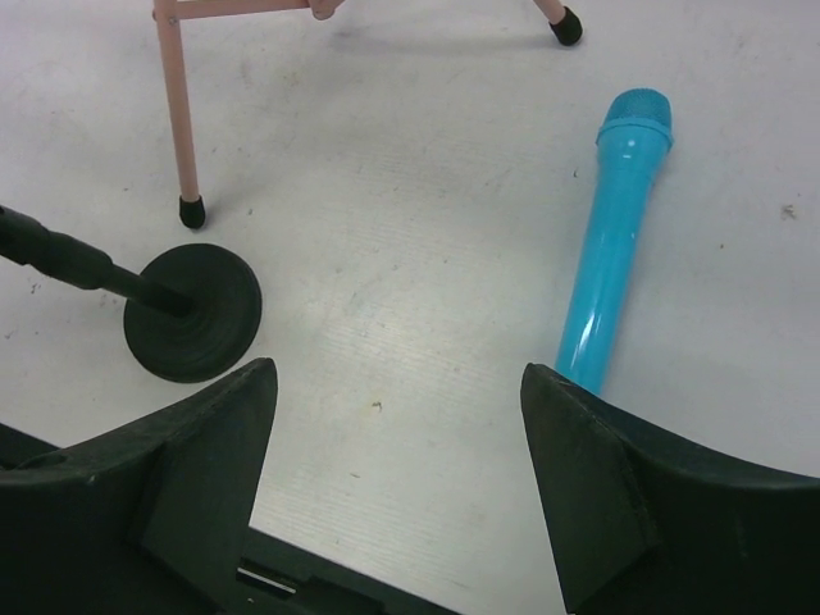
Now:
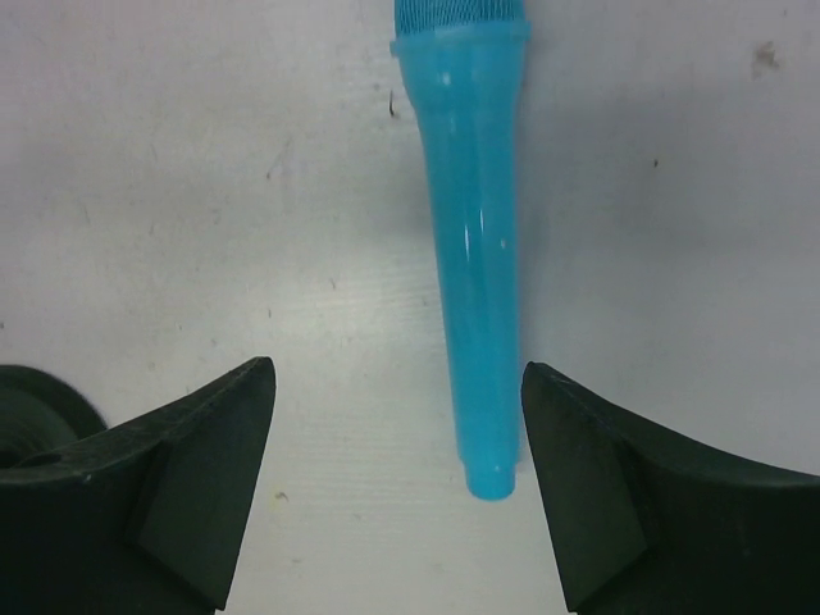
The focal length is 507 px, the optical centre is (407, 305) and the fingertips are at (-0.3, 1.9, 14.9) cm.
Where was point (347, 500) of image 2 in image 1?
[432, 425]
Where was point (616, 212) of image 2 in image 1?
[693, 268]
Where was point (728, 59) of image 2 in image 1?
[767, 207]
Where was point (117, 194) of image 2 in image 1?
[387, 163]
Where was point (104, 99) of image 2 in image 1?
[411, 118]
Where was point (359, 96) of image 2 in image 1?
[558, 162]
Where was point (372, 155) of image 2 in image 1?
[555, 192]
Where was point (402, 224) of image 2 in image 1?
[559, 237]
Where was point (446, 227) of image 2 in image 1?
[592, 234]
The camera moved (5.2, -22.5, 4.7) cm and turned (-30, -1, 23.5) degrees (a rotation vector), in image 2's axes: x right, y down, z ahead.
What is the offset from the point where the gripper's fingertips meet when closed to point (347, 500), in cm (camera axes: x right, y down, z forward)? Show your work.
Match in image 1: (432, 425)
Lens distortion: small
Corrected for the turn = (432, 425) rotated by (30, 1, -23.5) degrees = (433, 138)
Parallax in y = 138 - 500 = -362 px
Pixels from centre = 138 - 305 = -167 px
Depth = (focal length × move down - pixels from centre × move ahead) / parallax = (507 × (-22.5) - (-167) × 4.7) / (-362) = (-11407.5 - (-784.9)) / (-362) = -10622.6 / (-362) = 29.3 cm
Right of the camera = (x - centre x) × depth / focal length = (347 - 407) × 29.3 / 507 = -3.5 cm
Down from the camera = (y - centre y) × depth / focal length = (500 - 305) × 29.3 / 507 = 11.3 cm
Offset = (right, down, depth) - fingertips = (-3.5, 11.3, 29.3) - (-0.3, 1.9, 14.9) = (-3.2, 9.4, 14.4) cm
Between the fingers? no
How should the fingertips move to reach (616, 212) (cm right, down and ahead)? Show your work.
Match in image 1: (693, 268)
Lens distortion: small
Corrected for the turn = (693, 268) rotated by (30, 1, -23.5) degrees = (674, -198)
Parallax in y = -198 - 212 = -410 px
Pixels from centre = -198 - 305 = -503 px
Depth = (focal length × move down - pixels from centre × move ahead) / parallax = (507 × (-22.5) - (-503) × 4.7) / (-410) = (-11407.5 - (-2364.1)) / (-410) = -9043.4 / (-410) = 22.1 cm
Right of the camera = (x - centre x) × depth / focal length = (616 - 407) × 22.1 / 507 = 9.1 cm
Down from the camera = (y - centre y) × depth / focal length = (212 - 305) × 22.1 / 507 = -4.1 cm
Offset = (right, down, depth) - fingertips = (9.1, -4.1, 22.1) - (-0.3, 1.9, 14.9) = (9.4, -6.0, 7.2) cm
Between the fingers? no
